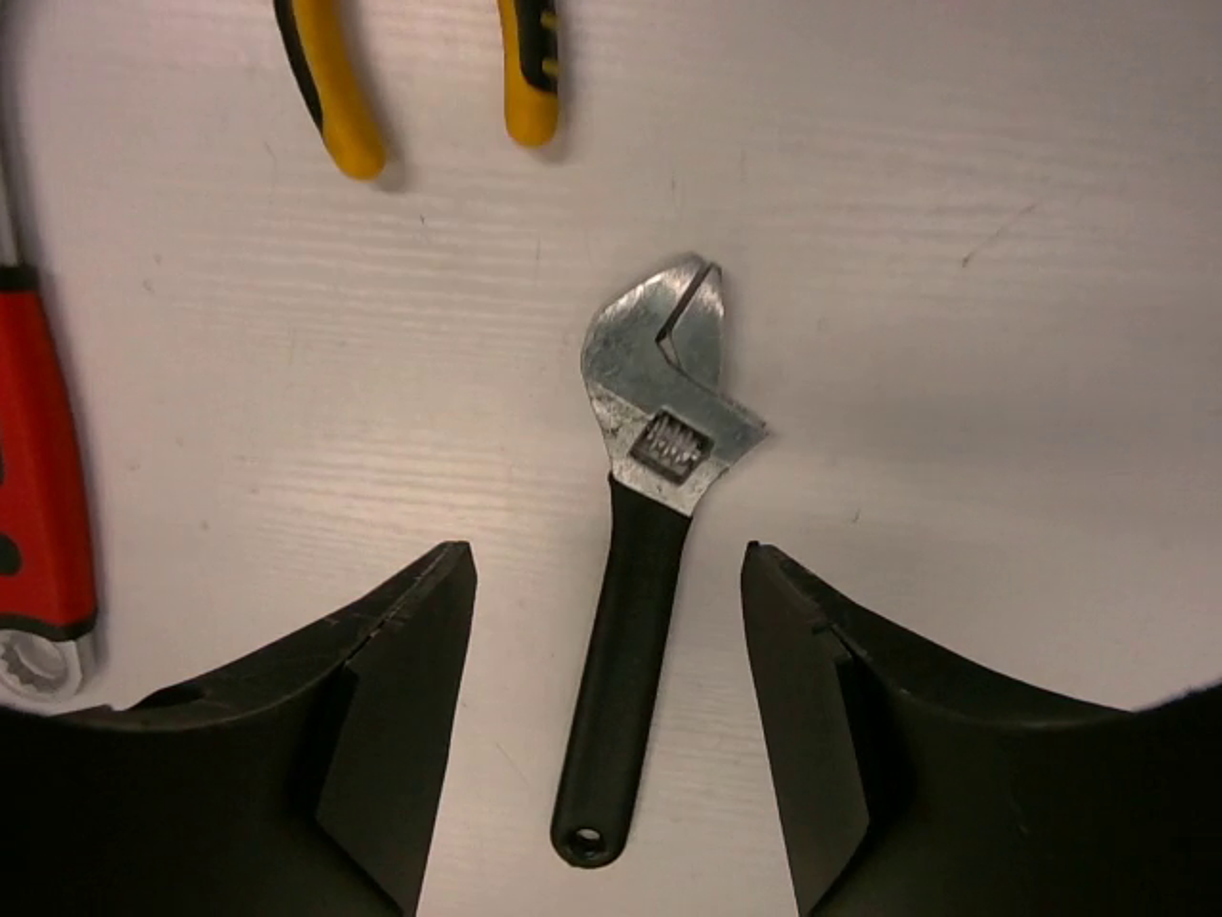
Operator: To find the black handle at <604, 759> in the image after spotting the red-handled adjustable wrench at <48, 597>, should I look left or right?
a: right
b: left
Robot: a
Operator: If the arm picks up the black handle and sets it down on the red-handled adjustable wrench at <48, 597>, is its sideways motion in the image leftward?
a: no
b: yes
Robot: b
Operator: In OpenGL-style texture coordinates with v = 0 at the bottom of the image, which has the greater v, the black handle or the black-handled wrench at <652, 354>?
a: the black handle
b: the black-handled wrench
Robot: b
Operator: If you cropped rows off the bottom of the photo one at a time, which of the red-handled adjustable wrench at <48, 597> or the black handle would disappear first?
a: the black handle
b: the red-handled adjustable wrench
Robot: a
